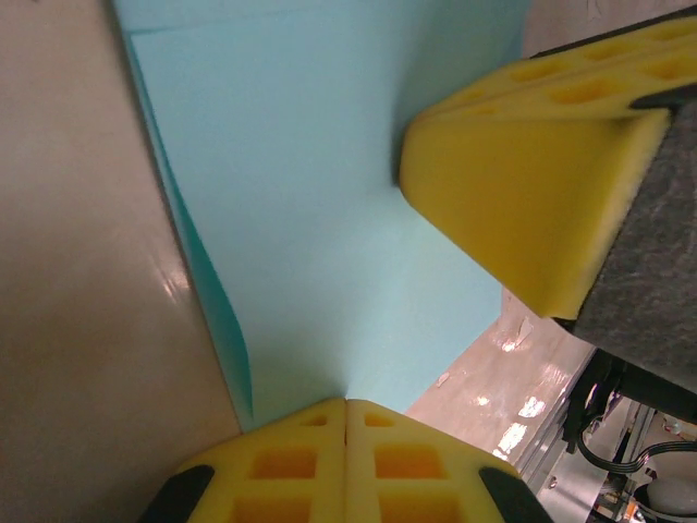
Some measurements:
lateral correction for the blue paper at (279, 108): left 1.0 cm
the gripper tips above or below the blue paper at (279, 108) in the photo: below
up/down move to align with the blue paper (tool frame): up 6.5 cm
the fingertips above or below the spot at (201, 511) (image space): above
